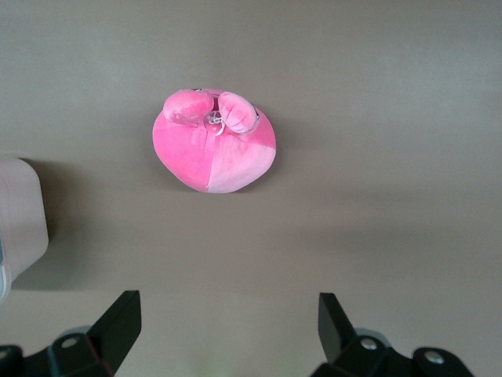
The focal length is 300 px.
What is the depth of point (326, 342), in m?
0.134
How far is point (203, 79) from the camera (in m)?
0.509
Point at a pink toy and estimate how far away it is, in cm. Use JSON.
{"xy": [215, 140], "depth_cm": 38.1}
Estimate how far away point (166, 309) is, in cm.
60.1
